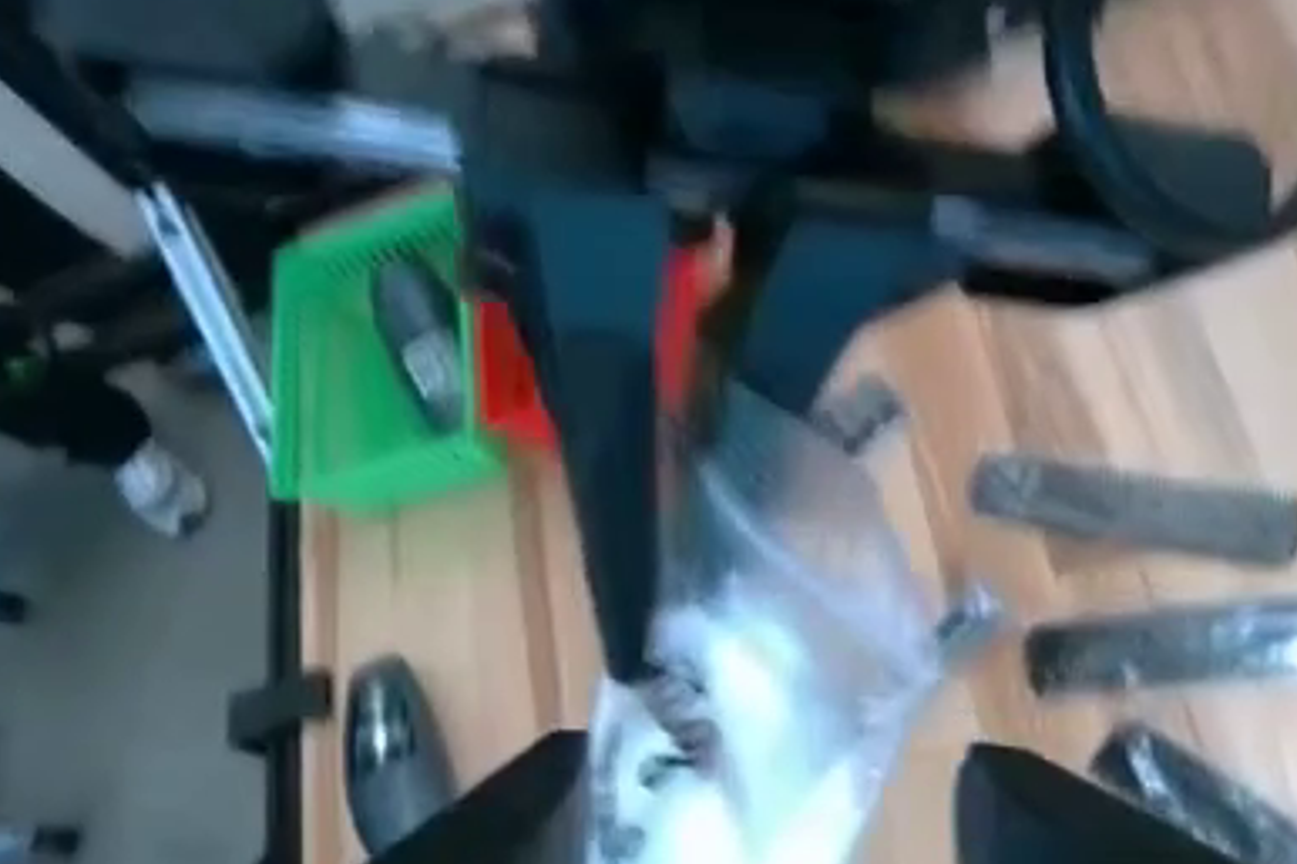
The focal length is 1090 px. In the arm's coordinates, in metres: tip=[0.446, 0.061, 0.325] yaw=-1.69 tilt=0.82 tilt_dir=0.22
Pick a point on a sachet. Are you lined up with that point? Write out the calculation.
Sachet: pixel (750, 768)
Spot straight below the gripper: (845, 837)
Error right in the image ≈ -0.011 m
Error up in the image ≈ 0.010 m
Image right, in the arm's axes = (cos(yaw), sin(yaw)) = (cos(-1.69), sin(-1.69)) = (-0.119, -0.993)
Image up, in the arm's axes = (-sin(yaw), cos(yaw)) = (0.993, -0.119)
Move = error right × image right + error up × image up = -0.011 × (-0.119, -0.993) + 0.010 × (0.993, -0.119) = (0.011, 0.010) m
Goal = tip + move = (0.446, 0.061) + (0.011, 0.010) = (0.457, 0.071) m
Distance to move = √(0.011² + 0.010²) = 0.015 m
Lined up (within 0.02 m)? 0.015 < 0.02, so yes
